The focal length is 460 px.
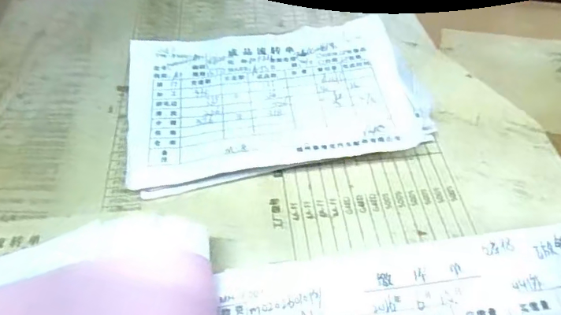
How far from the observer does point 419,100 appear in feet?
0.80

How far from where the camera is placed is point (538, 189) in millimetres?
223

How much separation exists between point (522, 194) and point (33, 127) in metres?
0.26

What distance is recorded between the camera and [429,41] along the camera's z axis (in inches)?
11.56

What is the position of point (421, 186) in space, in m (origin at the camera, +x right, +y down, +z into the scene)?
(0.069, 0.014, 0.226)

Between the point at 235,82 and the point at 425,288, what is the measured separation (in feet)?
0.48

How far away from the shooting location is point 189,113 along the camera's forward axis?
25.1 cm

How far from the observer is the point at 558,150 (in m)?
0.24

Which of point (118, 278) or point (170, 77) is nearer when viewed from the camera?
point (118, 278)

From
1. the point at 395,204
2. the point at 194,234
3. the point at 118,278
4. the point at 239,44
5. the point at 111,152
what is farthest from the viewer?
the point at 239,44

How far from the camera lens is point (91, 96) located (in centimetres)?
27.1

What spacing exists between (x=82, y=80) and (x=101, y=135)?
1.98 inches

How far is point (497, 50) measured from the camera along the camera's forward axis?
288 millimetres

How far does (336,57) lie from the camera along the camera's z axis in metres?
0.27

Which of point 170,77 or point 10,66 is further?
point 10,66

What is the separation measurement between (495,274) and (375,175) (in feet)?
0.23

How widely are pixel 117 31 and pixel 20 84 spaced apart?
0.07 meters

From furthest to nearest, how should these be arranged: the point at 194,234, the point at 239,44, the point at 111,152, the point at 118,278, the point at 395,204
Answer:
the point at 239,44
the point at 111,152
the point at 395,204
the point at 194,234
the point at 118,278

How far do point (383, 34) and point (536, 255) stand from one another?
15.0 cm

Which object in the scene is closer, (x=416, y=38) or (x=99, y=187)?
(x=99, y=187)

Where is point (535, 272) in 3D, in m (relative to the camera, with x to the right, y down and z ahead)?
(0.105, 0.048, 0.191)

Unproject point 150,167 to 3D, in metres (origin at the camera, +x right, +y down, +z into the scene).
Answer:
(-0.064, 0.005, 0.228)

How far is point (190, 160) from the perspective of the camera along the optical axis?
0.753 ft
